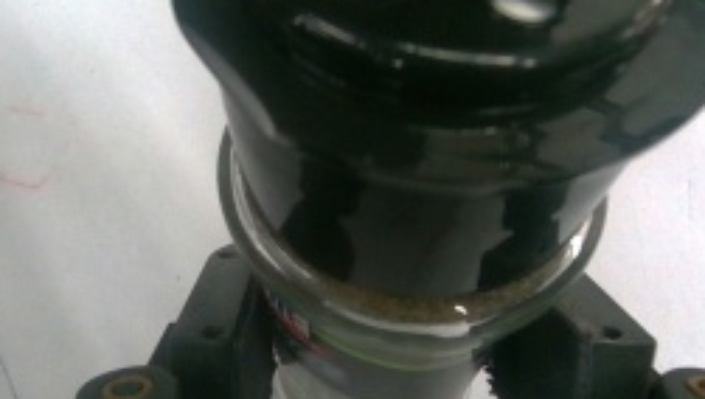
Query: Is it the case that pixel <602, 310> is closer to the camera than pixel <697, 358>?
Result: Yes.
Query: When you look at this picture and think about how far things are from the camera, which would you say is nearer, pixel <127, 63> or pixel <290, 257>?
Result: Pixel <290, 257>.
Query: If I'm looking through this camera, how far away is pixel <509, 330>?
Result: About 6.5 centimetres.
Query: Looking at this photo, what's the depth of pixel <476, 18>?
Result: About 4.3 centimetres.
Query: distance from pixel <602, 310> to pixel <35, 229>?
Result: About 13.2 centimetres.
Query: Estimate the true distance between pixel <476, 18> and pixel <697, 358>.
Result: About 12.7 centimetres.
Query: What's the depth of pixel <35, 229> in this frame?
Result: About 14.9 centimetres.
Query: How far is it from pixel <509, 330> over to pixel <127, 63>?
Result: About 15.3 centimetres.
